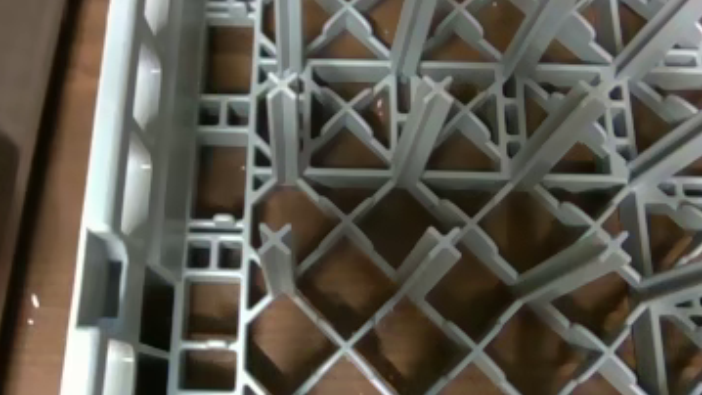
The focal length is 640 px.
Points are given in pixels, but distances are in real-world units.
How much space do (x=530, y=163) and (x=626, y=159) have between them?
0.055 metres

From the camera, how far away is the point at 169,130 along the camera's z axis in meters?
0.254

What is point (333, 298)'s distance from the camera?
285 millimetres

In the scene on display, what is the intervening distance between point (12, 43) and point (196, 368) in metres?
0.191

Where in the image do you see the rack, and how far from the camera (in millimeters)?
(503, 135), 298 millimeters

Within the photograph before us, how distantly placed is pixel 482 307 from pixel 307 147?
0.106 m

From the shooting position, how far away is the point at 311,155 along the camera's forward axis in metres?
0.295

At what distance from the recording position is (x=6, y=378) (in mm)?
264

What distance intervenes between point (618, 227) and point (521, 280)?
5.5cm

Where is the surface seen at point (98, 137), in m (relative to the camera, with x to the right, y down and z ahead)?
(-0.080, -0.019, 0.197)

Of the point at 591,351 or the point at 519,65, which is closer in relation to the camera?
the point at 591,351

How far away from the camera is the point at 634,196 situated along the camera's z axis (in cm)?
29.2

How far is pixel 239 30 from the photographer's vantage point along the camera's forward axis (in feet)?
1.052

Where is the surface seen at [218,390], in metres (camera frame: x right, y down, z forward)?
(-0.056, 0.081, 0.259)

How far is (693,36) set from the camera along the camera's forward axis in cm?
32.1

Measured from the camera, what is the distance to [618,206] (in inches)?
11.61

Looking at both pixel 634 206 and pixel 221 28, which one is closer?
pixel 634 206

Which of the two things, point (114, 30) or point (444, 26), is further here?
point (444, 26)
